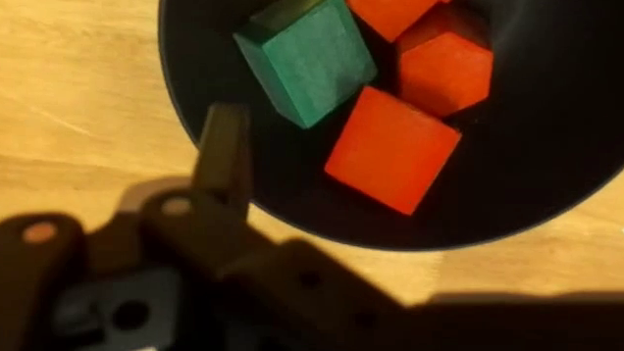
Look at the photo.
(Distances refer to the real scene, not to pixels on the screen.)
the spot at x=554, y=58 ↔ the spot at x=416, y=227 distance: 3.3 in
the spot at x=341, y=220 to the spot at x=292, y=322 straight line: 7.5 in
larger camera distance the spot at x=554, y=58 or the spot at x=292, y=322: The spot at x=554, y=58
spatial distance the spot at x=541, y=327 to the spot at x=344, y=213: 7.3 in
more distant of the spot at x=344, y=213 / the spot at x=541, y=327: The spot at x=344, y=213
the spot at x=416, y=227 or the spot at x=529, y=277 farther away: The spot at x=529, y=277
